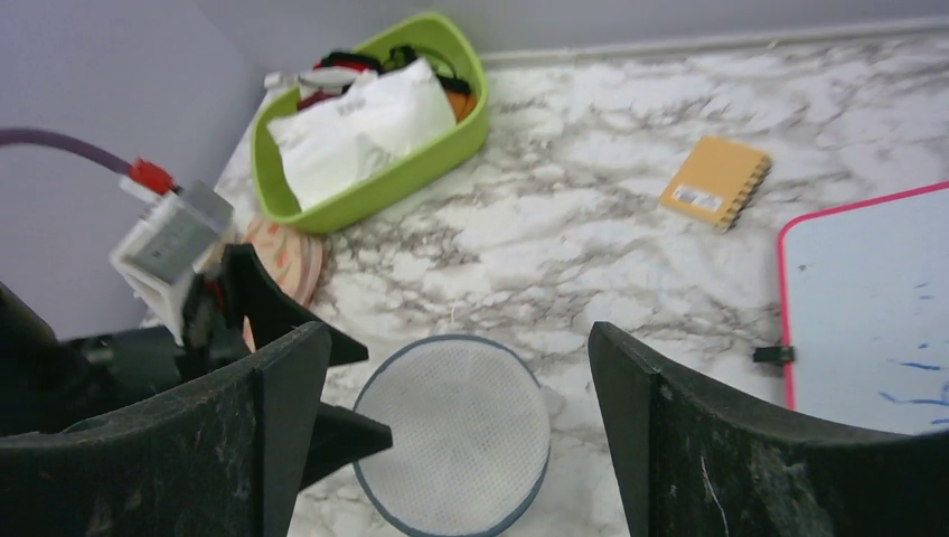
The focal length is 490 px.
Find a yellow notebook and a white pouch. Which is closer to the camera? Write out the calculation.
Yellow notebook: pixel (723, 170), depth: about 53.7 cm
White pouch: pixel (360, 129), depth: about 65.0 cm
Depths: 53.7 < 65.0
Answer: yellow notebook
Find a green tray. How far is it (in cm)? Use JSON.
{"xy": [426, 30], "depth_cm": 74.6}
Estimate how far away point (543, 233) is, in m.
0.59
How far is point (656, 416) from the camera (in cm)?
9.6
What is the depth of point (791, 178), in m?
0.52
